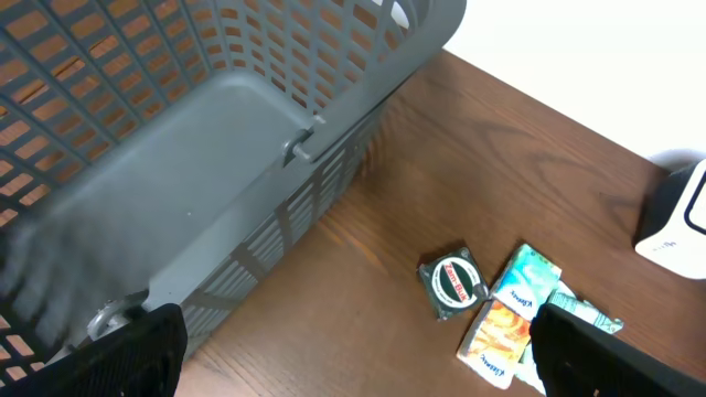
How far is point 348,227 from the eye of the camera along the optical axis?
43.7 cm

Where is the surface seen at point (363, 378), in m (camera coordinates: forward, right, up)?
(0.377, 0.008, -0.190)

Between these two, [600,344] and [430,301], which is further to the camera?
[430,301]

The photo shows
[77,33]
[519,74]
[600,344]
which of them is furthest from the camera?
[519,74]

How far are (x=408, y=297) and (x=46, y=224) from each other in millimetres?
404

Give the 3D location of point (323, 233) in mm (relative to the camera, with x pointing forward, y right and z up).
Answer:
(432, -39, -41)

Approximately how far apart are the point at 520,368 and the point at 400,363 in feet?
0.407

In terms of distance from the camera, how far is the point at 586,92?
0.487 metres

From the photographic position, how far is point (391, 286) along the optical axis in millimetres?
416

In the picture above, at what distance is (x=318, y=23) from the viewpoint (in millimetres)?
325

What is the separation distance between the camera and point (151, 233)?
392mm

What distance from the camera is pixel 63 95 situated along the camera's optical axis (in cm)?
31.9

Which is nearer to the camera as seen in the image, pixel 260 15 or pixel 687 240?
pixel 260 15

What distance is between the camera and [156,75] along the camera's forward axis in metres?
0.393

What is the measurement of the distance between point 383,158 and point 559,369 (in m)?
0.409

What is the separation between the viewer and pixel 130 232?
39.0cm

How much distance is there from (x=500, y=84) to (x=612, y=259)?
0.288 metres

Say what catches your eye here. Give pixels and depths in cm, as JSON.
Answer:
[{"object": "basket", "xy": [221, 131], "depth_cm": 44.4}]
